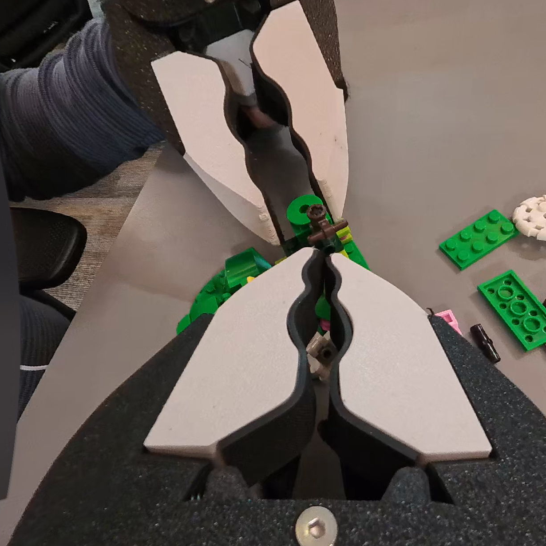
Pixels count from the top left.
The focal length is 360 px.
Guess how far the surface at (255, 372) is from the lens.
7.8 centimetres

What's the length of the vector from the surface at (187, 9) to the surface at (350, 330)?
15.0 centimetres

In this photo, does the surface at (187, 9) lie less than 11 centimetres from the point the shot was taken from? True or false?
false

